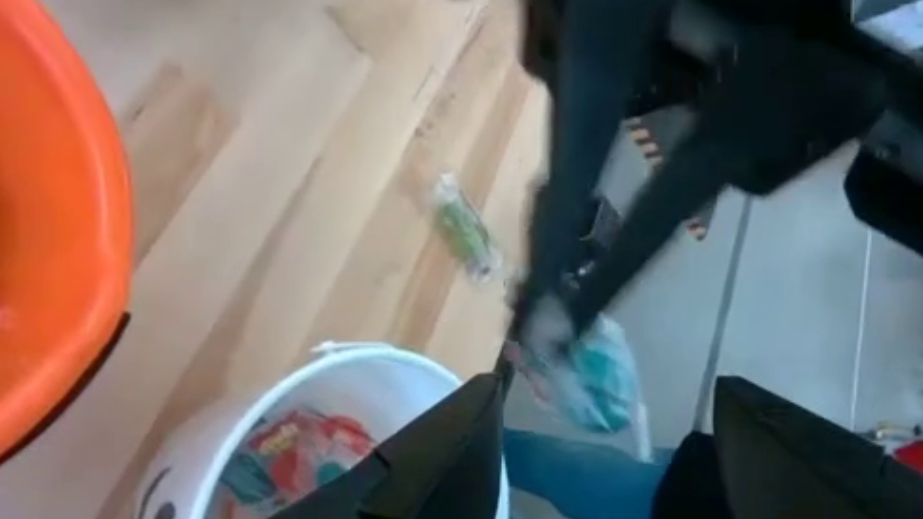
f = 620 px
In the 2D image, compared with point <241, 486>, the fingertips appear higher.
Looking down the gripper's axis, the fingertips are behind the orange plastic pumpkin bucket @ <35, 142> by 3.6 in.
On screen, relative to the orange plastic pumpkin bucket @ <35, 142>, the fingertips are lower.
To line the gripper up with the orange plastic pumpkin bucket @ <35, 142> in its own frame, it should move 6.6 in to the left and 1.4 in up.
